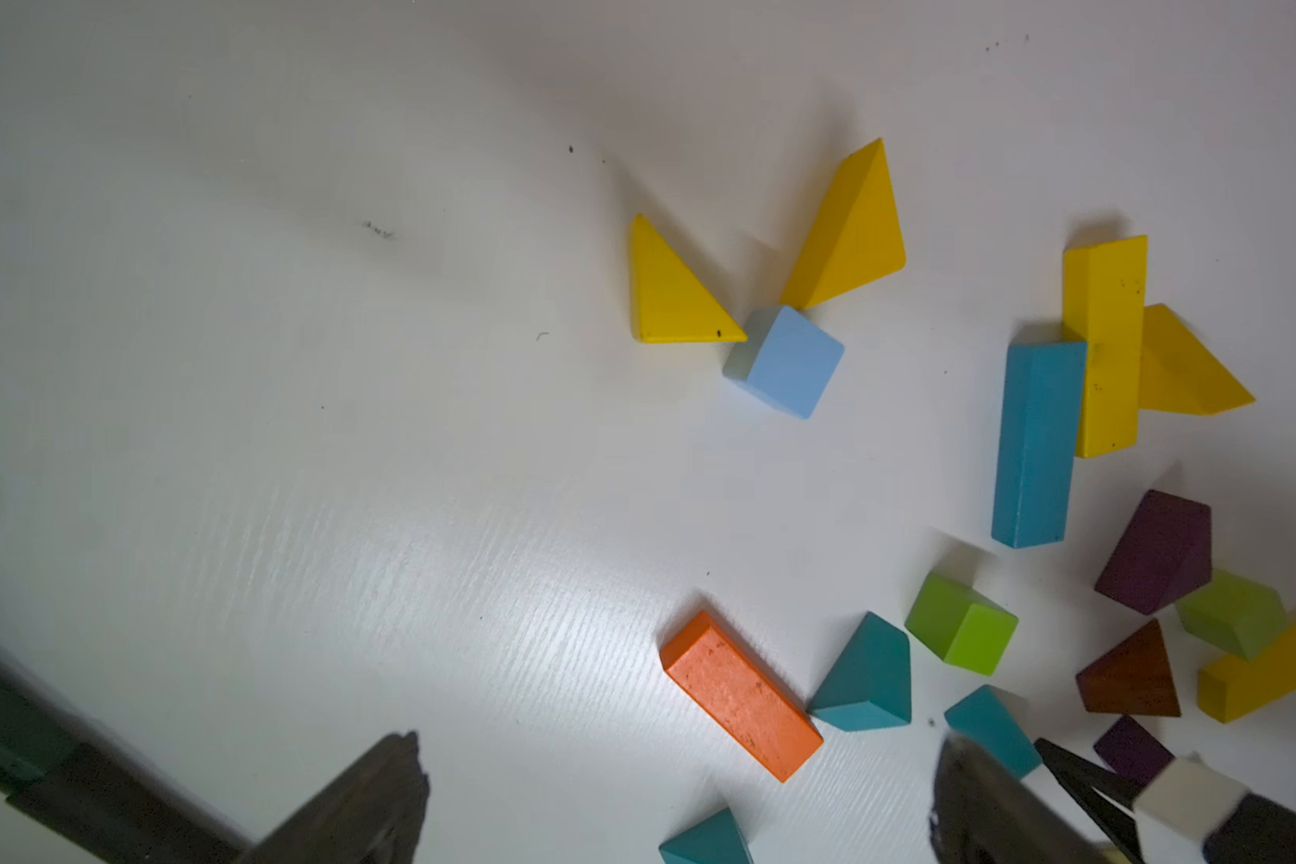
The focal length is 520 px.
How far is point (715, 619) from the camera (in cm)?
24.2
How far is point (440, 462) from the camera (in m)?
0.202
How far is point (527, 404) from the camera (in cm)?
20.4
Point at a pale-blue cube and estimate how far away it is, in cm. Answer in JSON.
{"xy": [786, 362], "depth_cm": 19.0}
